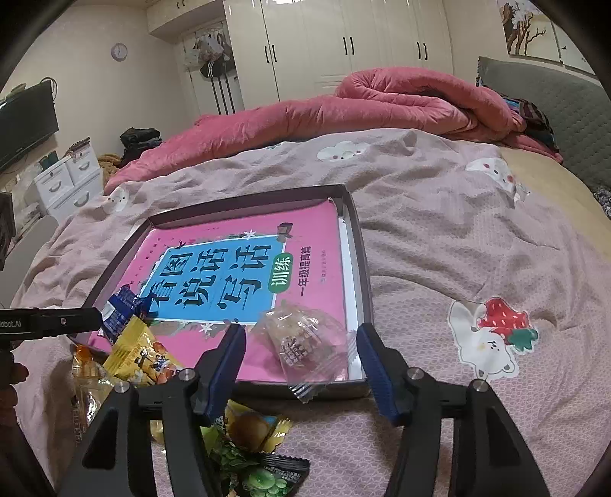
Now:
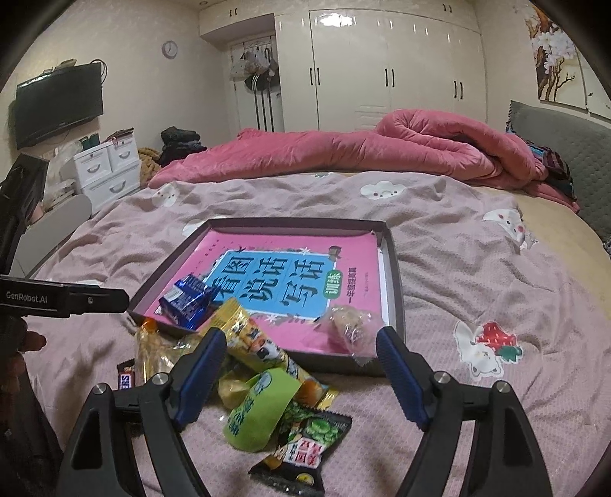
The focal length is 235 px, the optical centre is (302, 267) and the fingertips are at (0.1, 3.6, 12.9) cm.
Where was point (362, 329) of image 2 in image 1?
[308, 342]
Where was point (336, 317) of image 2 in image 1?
[271, 327]
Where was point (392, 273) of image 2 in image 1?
[356, 247]
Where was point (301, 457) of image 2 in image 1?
out of view
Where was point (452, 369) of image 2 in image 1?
[450, 378]
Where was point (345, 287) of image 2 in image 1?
[296, 274]
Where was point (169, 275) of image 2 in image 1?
[111, 288]
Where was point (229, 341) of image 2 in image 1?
[133, 377]
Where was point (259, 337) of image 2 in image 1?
[165, 368]
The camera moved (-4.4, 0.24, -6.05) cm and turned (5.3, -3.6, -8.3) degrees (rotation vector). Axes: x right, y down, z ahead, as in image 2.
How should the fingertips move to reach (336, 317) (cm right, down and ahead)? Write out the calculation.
Same point in image 1: (271, 327)
Lens distortion: small
Corrected for the turn = (271, 327) rotated by (-5.3, 3.6, 8.3) degrees = (275, 346)
Disparity in x = 275 - 336 = -61 px
Pixels from centre = 275 - 302 = -27 px
Depth = (focal length · move right - pixels from centre · move ahead) / disparity = (235 · (-4.4) - (-27) · (-6.05)) / (-61) = (-1034 - 163.35) / (-61) = -1197.35 / (-61) = 19.6 cm
Right of the camera = (x - centre x) · depth / focal length = (336 - 302) · 19.6 / 235 = 2.8 cm
Down from the camera = (y - centre y) · depth / focal length = (317 - 267) · 19.6 / 235 = 4.2 cm
Offset = (right, down, depth) - fingertips = (2.8, 4.2, 19.6) - (0.1, 3.6, 12.9) = (2.7, 0.6, 6.7) cm
Is that point where the fingertips would close? no
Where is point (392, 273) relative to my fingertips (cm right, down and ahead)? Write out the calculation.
Same point in image 1: (356, 247)
Lens distortion: too large to triangulate
Depth by eye ≈ 25.9 cm
Right of the camera ≈ 10.4 cm
Down from the camera ≈ 0.7 cm
Offset = (right, down, depth) - fingertips = (10.4, 0.7, 25.9) - (0.1, 3.6, 12.9) = (10.3, -2.9, 13.0) cm
Is that point where the fingertips would close? no
